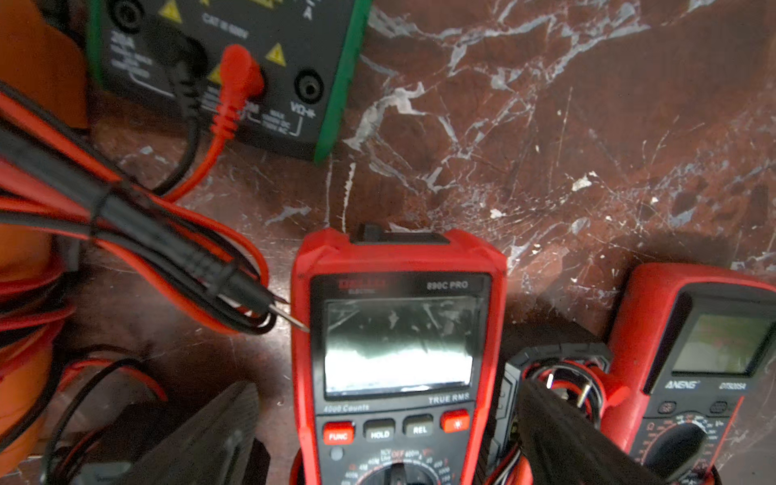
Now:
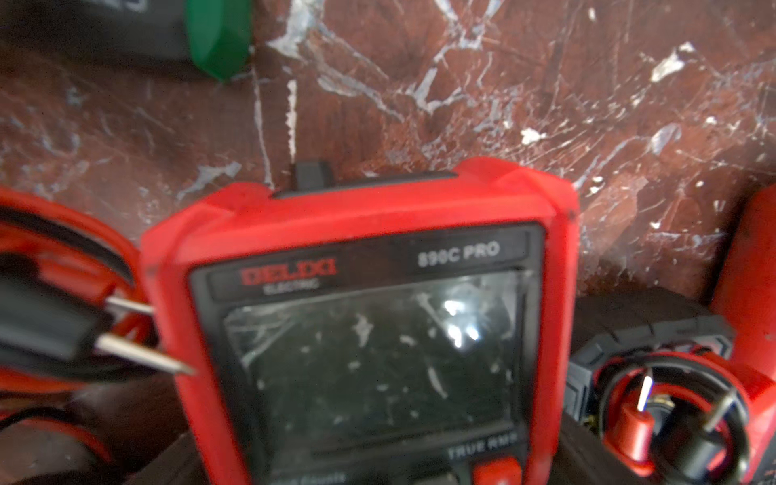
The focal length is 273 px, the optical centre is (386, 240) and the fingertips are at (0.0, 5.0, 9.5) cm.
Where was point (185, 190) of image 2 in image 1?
[271, 219]
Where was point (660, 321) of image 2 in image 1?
[565, 343]
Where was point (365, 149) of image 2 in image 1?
[391, 209]
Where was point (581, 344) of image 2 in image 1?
[516, 352]
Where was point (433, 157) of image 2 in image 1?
[434, 219]
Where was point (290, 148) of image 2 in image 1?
[344, 202]
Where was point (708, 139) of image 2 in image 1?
[607, 229]
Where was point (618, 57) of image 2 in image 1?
[552, 174]
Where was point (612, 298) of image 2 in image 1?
[541, 326]
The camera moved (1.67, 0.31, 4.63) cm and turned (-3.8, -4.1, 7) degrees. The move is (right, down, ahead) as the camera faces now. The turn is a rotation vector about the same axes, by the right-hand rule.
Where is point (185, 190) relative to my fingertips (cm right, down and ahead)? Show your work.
In image 1: (271, 219)
Lens distortion: small
With the camera's turn undone = (271, 219) rotated by (3.8, 4.1, -7) degrees = (290, 214)
Shift in x = 290 - 185 = 105 px
Pixels from centre = 290 - 386 = -96 px
Depth = (focal length × move right - pixels from centre × move ahead) / shift = (273 × 1.67 - (-96) × 4.63) / 105 = (455.91 - (-444.48)) / 105 = 900.39 / 105 = 8.6 cm
Right of the camera = (x - centre x) × depth / focal length = (185 - 386) × 8.6 / 273 = -6.3 cm
Down from the camera = (y - centre y) × depth / focal length = (190 - 240) × 8.6 / 273 = -1.6 cm
Offset = (right, down, depth) - fingertips = (-6.3, -1.6, 8.6) - (0.0, 5.0, 9.5) = (-6.3, -6.6, -0.9) cm
Is that point where the fingertips would close? no
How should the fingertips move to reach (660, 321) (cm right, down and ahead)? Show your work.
In image 1: (565, 343)
Lens distortion: small
With the camera's turn undone = (565, 343) rotated by (3.8, 4.1, -7) degrees = (601, 303)
Shift in x = 601 - 660 = -59 px
Pixels from centre = 601 - 386 = 215 px
Depth = (focal length × move right - pixels from centre × move ahead) / shift = (273 × 1.67 - 215 × 4.63) / (-59) = (455.91 - 995.45) / (-59) = -539.54 / (-59) = 9.1 cm
Right of the camera ≈ 9.2 cm
Down from the camera ≈ 2.5 cm
Offset = (right, down, depth) - fingertips = (9.2, 2.5, 9.1) - (0.0, 5.0, 9.5) = (9.2, -2.5, -0.4) cm
Is that point where the fingertips would close? no
